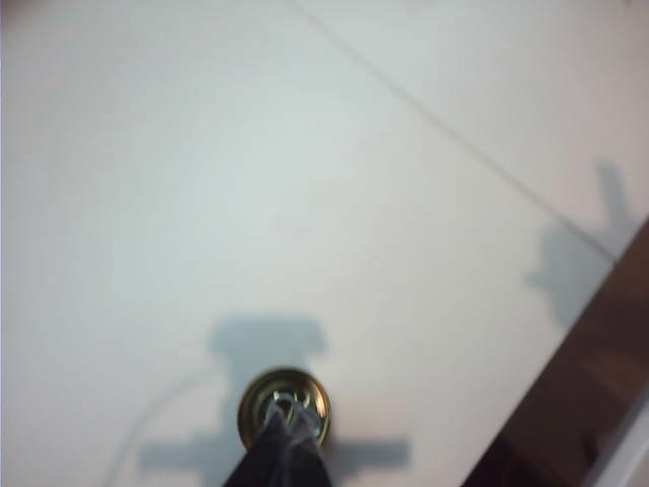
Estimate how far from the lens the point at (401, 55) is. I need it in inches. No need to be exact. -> 18 in from the camera.
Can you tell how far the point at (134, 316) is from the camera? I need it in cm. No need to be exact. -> About 38 cm from the camera.
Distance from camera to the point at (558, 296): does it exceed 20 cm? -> yes
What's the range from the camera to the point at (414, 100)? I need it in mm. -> Maybe 451 mm.
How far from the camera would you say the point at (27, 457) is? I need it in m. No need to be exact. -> About 0.34 m from the camera.
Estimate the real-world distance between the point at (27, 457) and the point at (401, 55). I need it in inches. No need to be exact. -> Just about 19 in.
